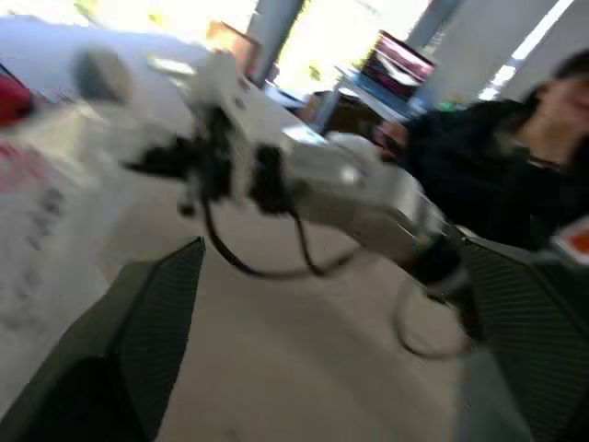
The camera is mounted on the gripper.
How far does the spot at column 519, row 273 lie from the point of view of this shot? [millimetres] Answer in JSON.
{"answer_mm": 77}

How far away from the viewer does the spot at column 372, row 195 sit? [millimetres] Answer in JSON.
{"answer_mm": 278}

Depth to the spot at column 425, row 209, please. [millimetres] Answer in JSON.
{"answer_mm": 291}

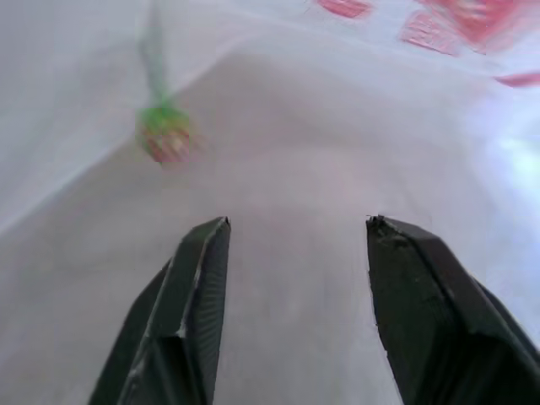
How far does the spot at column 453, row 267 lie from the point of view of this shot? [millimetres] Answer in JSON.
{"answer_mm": 68}

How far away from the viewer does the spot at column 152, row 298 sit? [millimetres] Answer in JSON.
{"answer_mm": 67}

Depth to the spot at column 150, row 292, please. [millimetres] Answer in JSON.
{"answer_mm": 68}

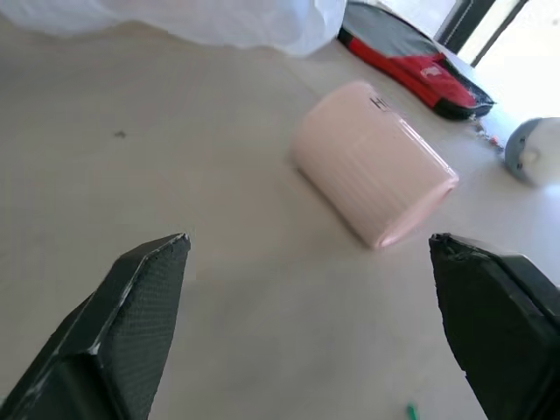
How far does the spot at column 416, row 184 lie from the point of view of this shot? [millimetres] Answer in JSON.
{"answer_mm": 222}

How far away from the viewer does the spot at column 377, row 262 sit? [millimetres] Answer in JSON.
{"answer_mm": 228}

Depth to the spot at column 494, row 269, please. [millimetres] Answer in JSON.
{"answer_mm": 72}

